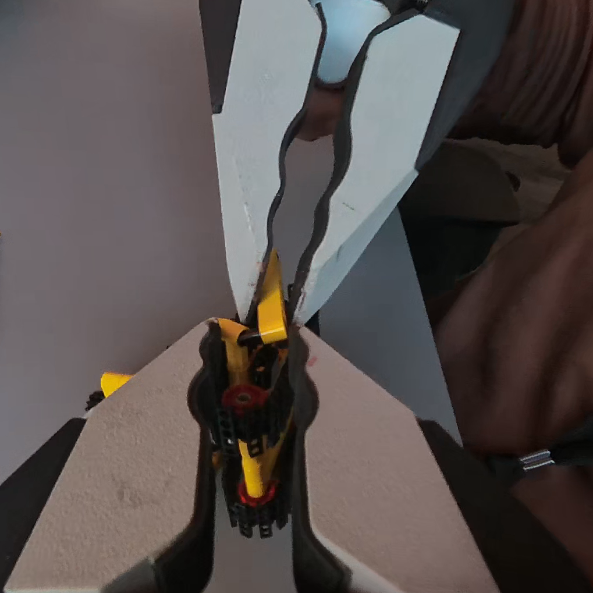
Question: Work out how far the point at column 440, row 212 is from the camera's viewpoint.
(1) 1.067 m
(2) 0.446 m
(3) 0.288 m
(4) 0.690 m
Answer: (2) 0.446 m

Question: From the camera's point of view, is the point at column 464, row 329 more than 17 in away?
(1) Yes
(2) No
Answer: (2) No

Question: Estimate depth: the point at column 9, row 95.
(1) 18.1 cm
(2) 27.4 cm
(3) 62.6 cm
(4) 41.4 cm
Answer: (2) 27.4 cm

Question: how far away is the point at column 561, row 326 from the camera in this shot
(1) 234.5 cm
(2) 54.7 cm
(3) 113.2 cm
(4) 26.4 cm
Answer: (4) 26.4 cm

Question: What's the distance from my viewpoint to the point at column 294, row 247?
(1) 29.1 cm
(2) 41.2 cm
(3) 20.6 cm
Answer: (1) 29.1 cm

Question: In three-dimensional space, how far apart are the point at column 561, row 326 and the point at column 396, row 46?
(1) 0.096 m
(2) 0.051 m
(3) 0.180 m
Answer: (3) 0.180 m

